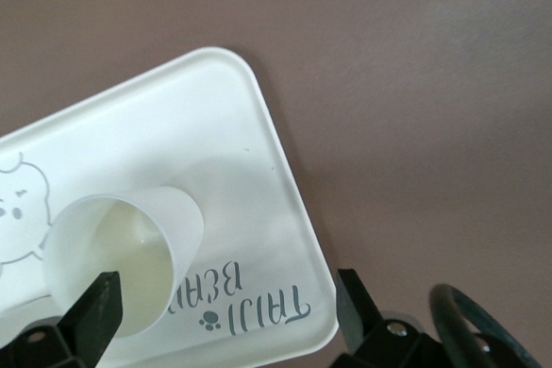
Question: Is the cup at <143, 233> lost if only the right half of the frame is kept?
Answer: yes

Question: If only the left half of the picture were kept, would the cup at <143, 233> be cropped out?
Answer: no

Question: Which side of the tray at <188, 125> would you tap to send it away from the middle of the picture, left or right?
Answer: right

